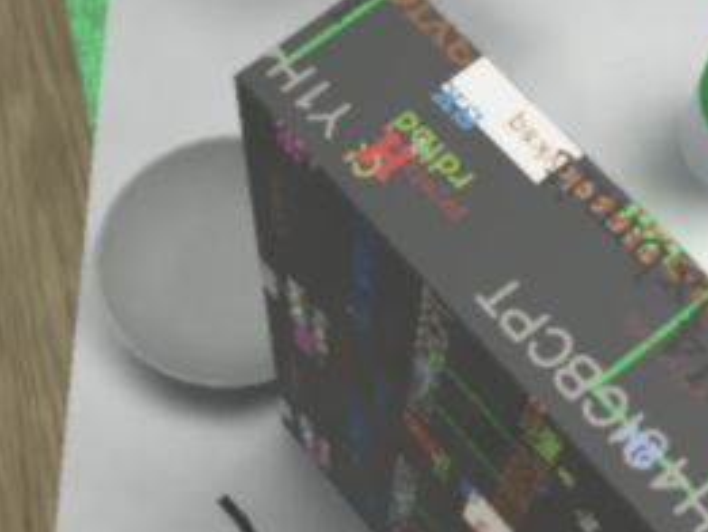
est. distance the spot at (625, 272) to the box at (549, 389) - 3.6 cm
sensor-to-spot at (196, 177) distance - 66.9 cm
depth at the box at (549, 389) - 31.2 cm
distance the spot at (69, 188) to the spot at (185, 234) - 100.7 cm
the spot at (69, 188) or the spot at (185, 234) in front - the spot at (185, 234)
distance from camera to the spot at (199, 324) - 64.8 cm
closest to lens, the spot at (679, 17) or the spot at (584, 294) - the spot at (584, 294)
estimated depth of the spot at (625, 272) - 32.4 cm
